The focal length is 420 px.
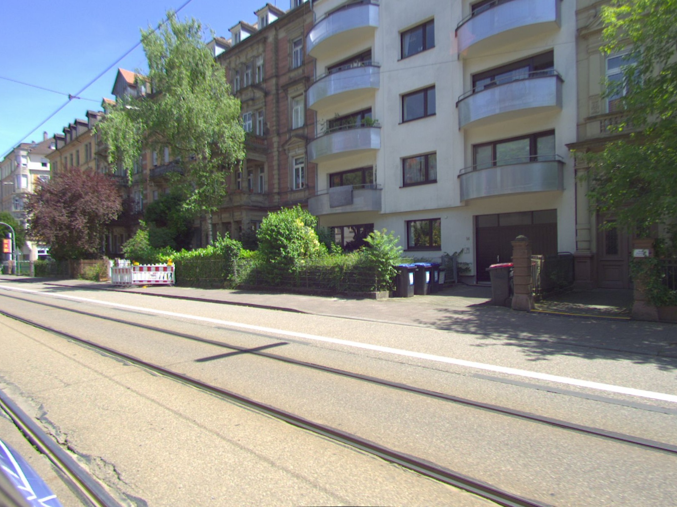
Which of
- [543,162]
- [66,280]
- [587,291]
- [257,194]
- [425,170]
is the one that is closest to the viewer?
[587,291]

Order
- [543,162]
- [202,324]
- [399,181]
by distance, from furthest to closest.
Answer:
[399,181]
[543,162]
[202,324]

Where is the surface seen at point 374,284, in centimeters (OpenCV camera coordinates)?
(119, 99, 1369)

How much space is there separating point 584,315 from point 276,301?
31.8 ft

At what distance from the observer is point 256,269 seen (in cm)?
1756

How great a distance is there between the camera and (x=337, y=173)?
22315mm

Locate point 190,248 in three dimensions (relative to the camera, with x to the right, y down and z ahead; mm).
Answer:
(-11482, -367, 33133)

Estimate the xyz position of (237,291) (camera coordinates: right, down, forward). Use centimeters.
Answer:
(-439, 161, 1856)

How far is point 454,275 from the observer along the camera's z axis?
17.3 m

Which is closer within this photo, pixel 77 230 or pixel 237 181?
pixel 237 181

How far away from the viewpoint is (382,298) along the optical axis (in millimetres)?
13533

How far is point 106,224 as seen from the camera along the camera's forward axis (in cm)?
3364

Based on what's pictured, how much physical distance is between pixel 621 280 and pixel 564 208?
9.80 feet

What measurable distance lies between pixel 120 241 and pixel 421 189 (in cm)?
3487

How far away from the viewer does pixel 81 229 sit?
104 ft

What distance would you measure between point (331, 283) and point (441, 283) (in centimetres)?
407

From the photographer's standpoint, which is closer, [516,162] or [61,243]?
[516,162]

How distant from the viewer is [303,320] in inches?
443

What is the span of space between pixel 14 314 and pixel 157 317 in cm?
499

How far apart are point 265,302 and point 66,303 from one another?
8271mm

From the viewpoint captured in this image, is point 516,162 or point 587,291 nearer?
point 587,291

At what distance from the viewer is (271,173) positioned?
2615cm

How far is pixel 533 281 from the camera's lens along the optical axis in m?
10.3
